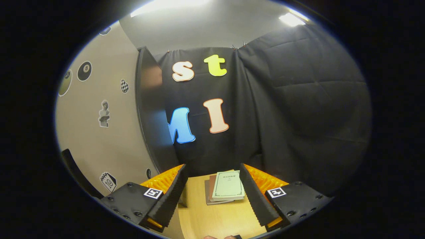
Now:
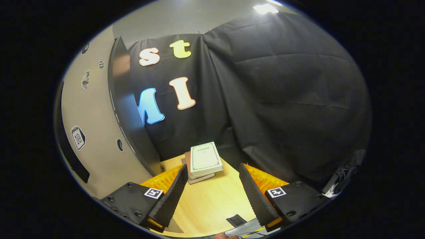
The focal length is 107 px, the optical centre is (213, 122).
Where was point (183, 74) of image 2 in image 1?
[218, 95]
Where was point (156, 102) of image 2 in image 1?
[188, 122]
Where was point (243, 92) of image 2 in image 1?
[279, 120]
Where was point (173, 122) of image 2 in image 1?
[203, 144]
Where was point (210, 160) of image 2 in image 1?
[233, 189]
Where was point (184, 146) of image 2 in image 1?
[210, 168]
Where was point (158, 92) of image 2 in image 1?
[191, 112]
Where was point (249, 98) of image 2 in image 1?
[284, 127]
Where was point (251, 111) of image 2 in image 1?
[284, 141]
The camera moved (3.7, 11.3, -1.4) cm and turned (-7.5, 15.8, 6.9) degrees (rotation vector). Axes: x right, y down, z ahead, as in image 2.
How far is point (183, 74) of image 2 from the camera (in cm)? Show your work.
In image 1: (218, 95)
Lens distortion: too large to triangulate
Depth by eye ~ 81.9 cm
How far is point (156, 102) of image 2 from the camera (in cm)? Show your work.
In image 1: (188, 122)
Lens distortion: too large to triangulate
Depth by eye ~ 74.2 cm
